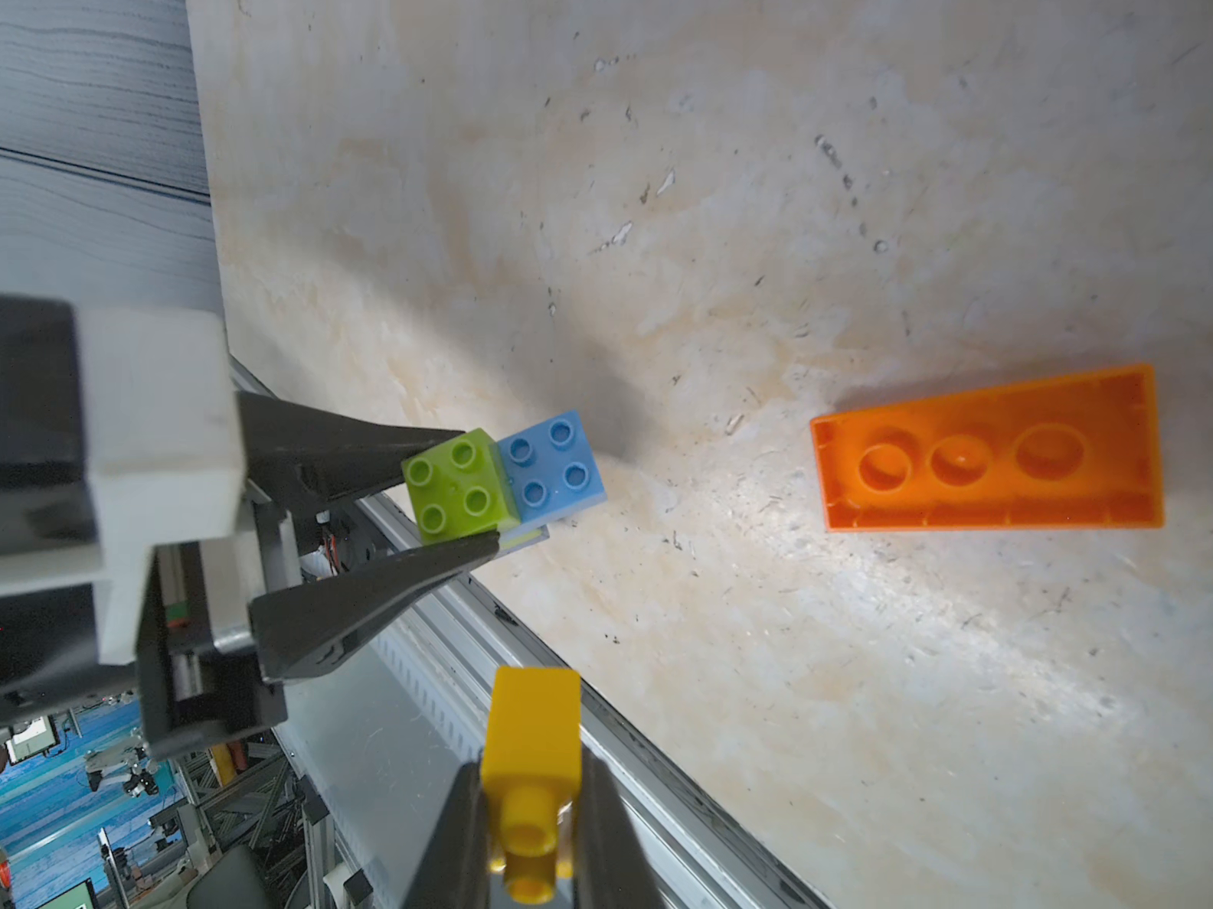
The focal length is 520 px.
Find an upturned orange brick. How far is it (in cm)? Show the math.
Location: (989, 451)
Edge pixels: (982, 389), (993, 530)
Apparent span = √((993 − 982)² + (530 − 389)²) = 141 px
Actual span ≈ 3.2 cm
Distance = focal length × actual span ÷ apparent span = 520 × 3.2 ÷ 141 = 11.8 cm
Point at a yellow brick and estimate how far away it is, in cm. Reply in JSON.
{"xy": [530, 739], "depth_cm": 8.4}
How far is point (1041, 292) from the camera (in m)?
0.118
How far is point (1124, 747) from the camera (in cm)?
12.6
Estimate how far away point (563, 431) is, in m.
0.179
